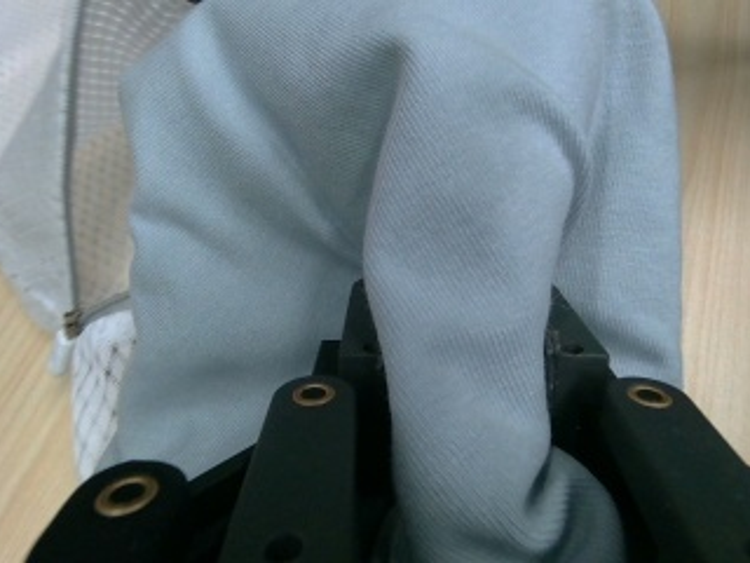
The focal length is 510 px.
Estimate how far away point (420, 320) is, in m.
0.072
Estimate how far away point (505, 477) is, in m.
0.066
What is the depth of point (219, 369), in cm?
11.4
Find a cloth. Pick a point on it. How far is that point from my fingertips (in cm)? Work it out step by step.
Where the fingertips would meet: pixel (449, 315), depth ≈ 11.4 cm
Cloth: pixel (420, 146), depth ≈ 7.5 cm
Ahead = object depth - fingertip depth = 7.5 - 11.4 = -3.9 cm
Right of the fingertips ≈ -0.7 cm
Down from the fingertips ≈ -2.7 cm
Distance = √(ahead² + right² + down²) = √((-3.9)² + (-0.7)² + (-2.7)²) = 4.8 cm
